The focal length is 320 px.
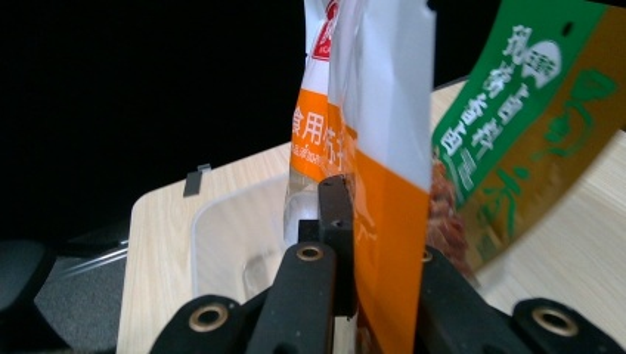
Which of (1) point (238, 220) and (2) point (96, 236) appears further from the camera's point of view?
(2) point (96, 236)

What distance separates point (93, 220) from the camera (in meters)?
1.022

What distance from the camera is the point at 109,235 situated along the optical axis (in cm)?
119.6

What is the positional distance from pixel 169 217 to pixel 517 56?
397 millimetres

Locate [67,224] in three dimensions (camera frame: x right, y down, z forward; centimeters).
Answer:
(-77.5, 15.2, 100.5)

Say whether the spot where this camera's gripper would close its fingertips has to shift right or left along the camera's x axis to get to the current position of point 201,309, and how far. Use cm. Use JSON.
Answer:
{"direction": "left", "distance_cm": 2.9}

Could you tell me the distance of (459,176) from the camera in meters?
0.234

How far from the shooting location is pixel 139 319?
0.321 metres

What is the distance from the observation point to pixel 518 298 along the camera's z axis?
27.4 centimetres

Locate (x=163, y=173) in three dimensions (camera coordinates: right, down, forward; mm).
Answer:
(-447, -11, 958)

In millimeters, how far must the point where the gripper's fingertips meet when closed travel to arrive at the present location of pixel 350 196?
22

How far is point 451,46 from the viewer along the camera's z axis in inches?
42.98

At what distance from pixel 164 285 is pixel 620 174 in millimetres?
501

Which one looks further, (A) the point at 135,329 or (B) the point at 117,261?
(B) the point at 117,261

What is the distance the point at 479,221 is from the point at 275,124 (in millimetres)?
791

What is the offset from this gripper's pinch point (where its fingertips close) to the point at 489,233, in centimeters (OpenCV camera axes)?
(9.5, 2.7, 7.5)

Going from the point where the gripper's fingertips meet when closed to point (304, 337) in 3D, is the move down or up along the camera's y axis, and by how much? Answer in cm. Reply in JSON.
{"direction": "down", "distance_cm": 1.8}

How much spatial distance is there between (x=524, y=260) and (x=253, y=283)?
26.0 centimetres

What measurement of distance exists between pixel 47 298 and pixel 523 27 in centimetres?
149.1

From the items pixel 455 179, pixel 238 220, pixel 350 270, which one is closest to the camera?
pixel 350 270

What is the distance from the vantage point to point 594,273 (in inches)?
10.92

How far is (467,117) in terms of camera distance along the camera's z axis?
0.818 ft

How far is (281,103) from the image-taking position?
902 millimetres

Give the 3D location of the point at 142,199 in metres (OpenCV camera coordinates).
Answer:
(-0.234, 0.032, 0.440)

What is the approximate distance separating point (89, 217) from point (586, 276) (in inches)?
47.01

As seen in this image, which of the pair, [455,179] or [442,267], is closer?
[442,267]

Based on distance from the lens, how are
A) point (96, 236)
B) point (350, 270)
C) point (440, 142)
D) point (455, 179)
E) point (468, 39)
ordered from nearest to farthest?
point (350, 270)
point (455, 179)
point (440, 142)
point (468, 39)
point (96, 236)
